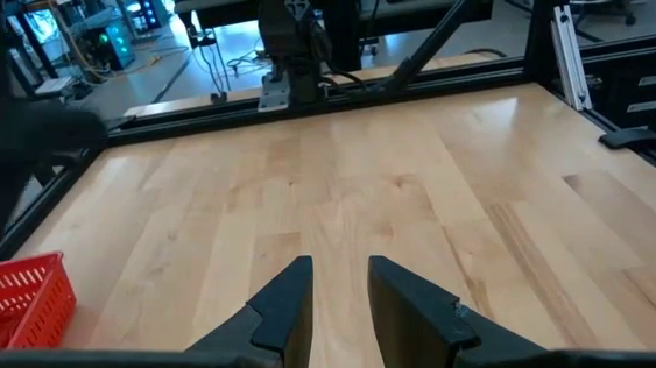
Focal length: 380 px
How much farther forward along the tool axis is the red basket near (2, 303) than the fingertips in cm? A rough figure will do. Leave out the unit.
21
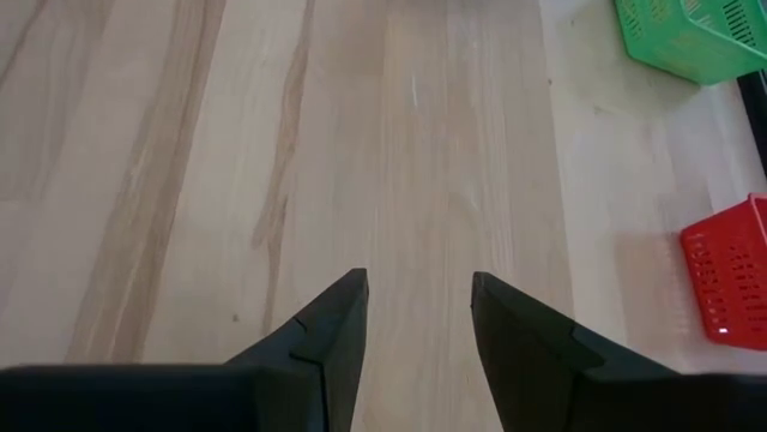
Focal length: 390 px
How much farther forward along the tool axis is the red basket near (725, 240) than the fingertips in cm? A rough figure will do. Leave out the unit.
16
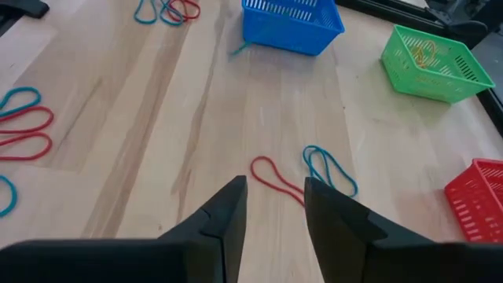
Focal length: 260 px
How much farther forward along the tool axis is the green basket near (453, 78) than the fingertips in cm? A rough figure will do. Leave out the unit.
29
